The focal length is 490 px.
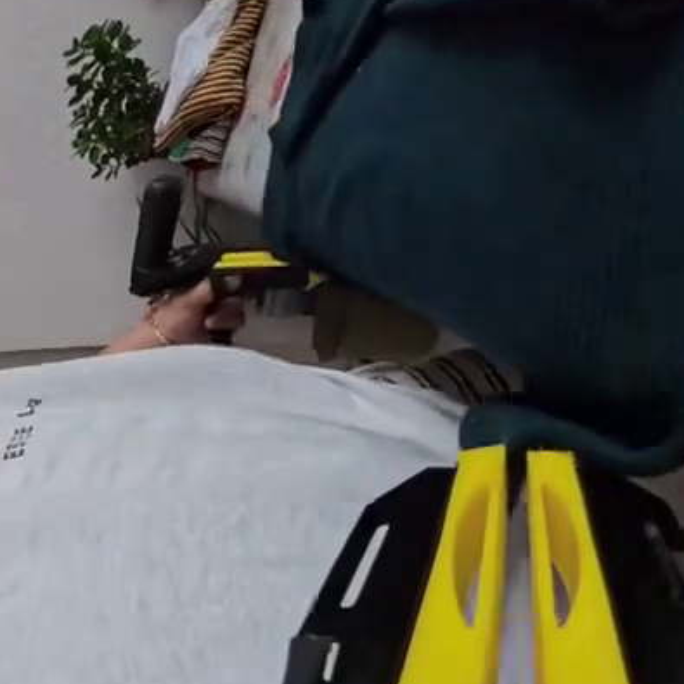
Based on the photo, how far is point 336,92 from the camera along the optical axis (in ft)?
1.205

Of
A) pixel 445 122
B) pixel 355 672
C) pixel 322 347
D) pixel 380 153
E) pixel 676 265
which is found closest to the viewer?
pixel 355 672

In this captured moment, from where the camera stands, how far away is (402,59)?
0.879 feet

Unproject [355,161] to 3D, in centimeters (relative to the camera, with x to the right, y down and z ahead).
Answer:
(0.5, -11.7, 31.8)

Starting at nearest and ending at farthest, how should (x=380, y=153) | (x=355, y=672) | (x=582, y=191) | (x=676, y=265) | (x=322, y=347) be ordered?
(x=355, y=672)
(x=676, y=265)
(x=582, y=191)
(x=380, y=153)
(x=322, y=347)

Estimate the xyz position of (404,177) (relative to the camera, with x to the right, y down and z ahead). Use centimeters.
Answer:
(2.9, -8.6, 25.3)

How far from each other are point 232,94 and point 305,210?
0.679 metres

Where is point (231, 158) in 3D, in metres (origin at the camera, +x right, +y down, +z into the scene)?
(-0.226, -0.357, 0.952)

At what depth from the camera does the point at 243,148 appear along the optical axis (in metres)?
0.837

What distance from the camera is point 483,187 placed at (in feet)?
0.614

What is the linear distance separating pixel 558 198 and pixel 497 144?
4.5 centimetres

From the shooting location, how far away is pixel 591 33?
0.443 feet

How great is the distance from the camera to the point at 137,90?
130.3cm

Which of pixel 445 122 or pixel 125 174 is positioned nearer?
pixel 445 122

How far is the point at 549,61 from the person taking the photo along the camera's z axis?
15.4 centimetres

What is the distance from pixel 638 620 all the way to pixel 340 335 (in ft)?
4.967

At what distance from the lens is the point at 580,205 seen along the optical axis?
0.139 meters

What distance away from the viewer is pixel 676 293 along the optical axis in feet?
0.349

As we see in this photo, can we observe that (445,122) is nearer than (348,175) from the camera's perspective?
Yes

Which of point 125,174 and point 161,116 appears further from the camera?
point 125,174

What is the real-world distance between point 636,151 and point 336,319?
1.472m

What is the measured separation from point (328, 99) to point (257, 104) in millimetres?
468

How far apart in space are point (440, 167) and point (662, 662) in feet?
0.698
